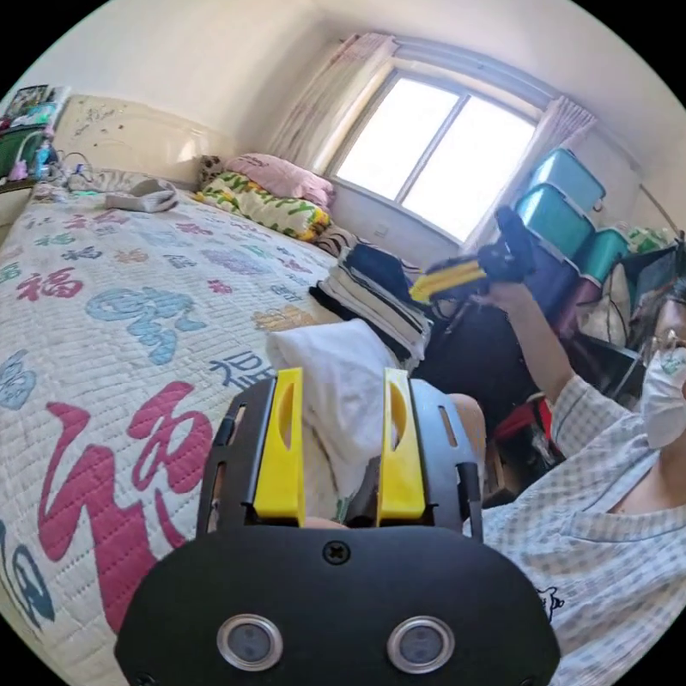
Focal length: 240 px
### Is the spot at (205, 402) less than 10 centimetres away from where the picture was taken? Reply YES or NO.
NO

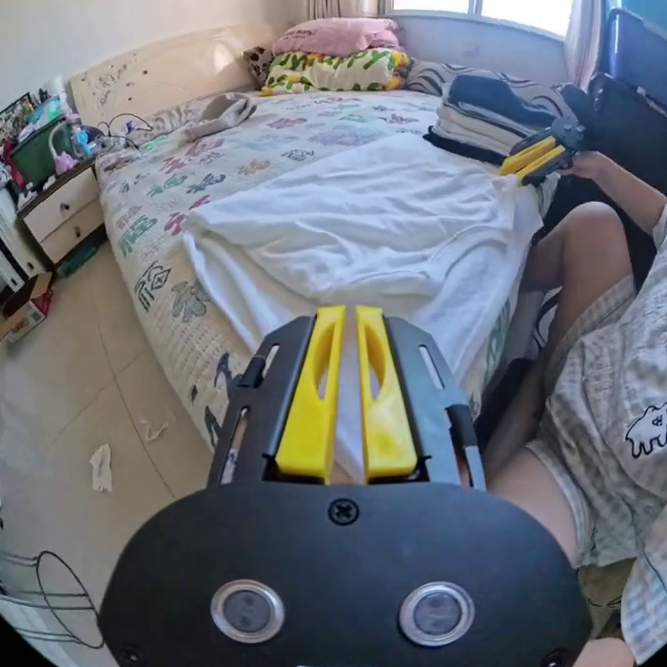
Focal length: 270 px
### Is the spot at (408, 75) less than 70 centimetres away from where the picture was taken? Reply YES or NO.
NO

